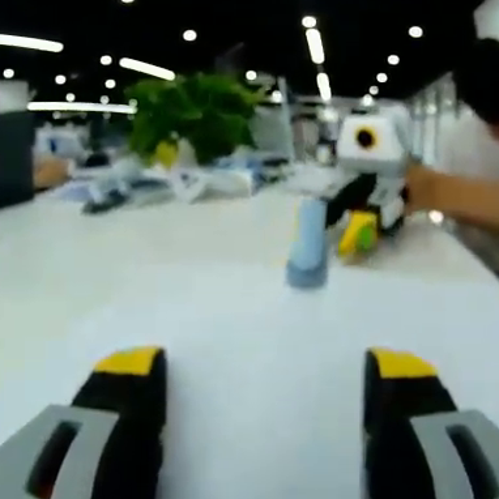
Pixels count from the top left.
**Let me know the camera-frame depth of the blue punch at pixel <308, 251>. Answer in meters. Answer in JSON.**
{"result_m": 0.193}

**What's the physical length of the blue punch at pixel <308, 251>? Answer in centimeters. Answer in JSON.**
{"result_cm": 6.5}

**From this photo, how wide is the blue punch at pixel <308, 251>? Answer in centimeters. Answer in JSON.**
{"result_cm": 2.5}

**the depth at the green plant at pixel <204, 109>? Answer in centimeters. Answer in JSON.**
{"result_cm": 47.6}

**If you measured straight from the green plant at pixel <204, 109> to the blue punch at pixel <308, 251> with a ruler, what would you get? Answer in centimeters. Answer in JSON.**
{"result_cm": 39.6}

